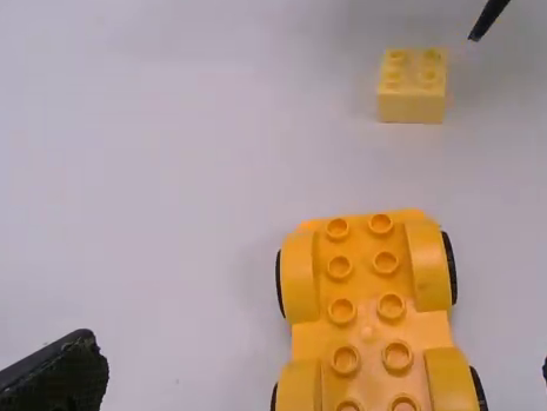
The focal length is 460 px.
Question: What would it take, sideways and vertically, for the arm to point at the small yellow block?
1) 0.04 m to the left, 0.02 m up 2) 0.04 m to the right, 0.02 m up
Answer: 2

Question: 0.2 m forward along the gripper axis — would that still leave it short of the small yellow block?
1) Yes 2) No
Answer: 2

